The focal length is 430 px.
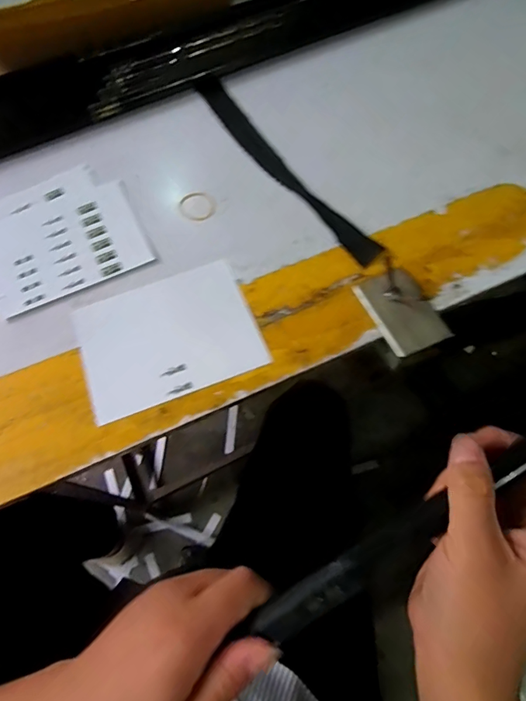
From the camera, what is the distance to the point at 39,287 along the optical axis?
42.8cm

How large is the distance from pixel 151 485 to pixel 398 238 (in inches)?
33.59

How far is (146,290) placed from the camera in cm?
43.0

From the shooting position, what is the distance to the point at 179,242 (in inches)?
17.74

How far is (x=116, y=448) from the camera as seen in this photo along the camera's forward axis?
369 millimetres

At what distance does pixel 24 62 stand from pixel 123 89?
0.125m

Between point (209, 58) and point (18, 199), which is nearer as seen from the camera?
point (18, 199)

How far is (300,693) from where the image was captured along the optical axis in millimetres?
384

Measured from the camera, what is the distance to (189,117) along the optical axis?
513 mm

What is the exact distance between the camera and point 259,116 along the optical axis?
1.717 ft

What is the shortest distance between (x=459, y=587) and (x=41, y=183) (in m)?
0.538

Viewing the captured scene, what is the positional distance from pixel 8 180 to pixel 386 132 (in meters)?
0.455

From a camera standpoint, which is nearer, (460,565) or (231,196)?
(460,565)

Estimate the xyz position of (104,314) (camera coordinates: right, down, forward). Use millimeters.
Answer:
(-159, -37, 422)

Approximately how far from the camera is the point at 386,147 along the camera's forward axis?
504 mm

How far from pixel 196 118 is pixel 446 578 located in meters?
0.522

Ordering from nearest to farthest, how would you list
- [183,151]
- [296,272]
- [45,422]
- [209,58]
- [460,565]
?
[460,565], [45,422], [296,272], [183,151], [209,58]

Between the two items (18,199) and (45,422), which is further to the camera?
(18,199)

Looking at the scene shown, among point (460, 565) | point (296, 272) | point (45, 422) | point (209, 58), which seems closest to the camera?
point (460, 565)

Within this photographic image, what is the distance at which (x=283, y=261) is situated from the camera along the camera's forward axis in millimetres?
446

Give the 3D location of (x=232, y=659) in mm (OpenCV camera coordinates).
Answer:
(-15, 147, 214)

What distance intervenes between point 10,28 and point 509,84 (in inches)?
24.19

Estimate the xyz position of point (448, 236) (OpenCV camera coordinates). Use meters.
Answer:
(0.193, -0.121, 0.456)
